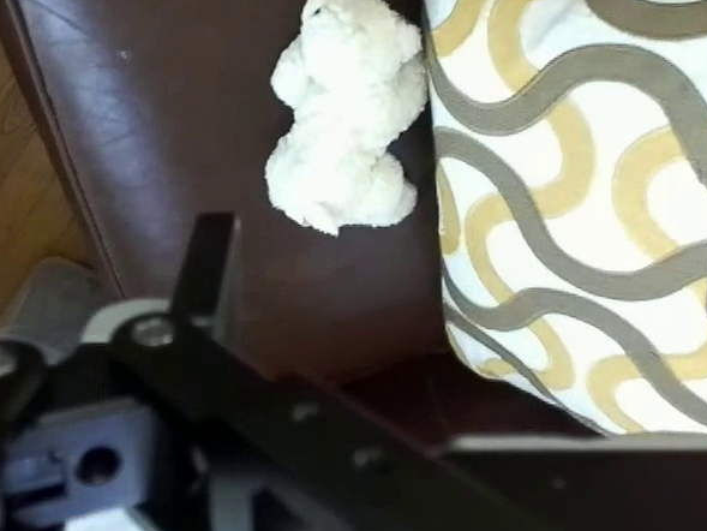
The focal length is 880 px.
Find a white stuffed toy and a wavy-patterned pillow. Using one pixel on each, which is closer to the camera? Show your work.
White stuffed toy: at (348, 78), depth ≈ 57.0 cm
Wavy-patterned pillow: at (695, 69), depth ≈ 47.1 cm
Depths: 47.1 < 57.0
Closer: wavy-patterned pillow
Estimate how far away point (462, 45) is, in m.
0.55
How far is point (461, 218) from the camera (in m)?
0.60
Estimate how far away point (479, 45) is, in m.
0.55
